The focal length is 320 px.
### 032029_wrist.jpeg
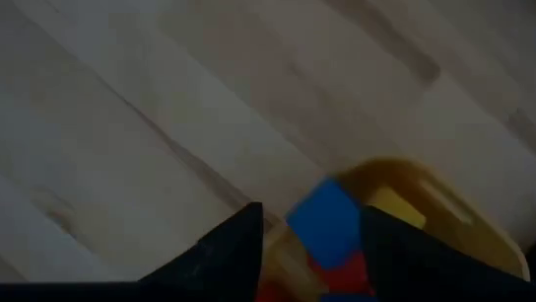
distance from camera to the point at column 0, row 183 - 21 cm
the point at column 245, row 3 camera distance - 19 cm
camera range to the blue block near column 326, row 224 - 15 cm
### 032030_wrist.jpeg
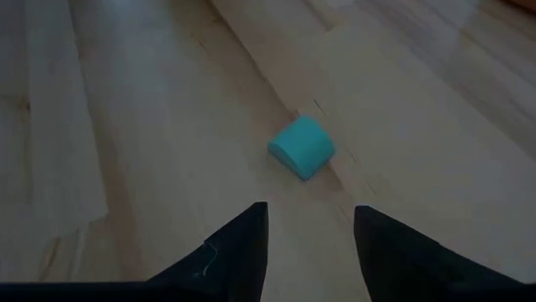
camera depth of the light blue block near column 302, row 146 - 20 cm
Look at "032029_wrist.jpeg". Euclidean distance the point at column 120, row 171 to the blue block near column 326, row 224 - 14 cm
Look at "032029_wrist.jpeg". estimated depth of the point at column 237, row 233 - 8 cm
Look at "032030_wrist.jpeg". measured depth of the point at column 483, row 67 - 24 cm
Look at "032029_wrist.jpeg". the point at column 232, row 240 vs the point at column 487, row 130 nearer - the point at column 232, row 240
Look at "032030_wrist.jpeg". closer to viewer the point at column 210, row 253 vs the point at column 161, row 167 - the point at column 210, row 253
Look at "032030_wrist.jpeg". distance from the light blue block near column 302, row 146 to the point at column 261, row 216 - 11 cm
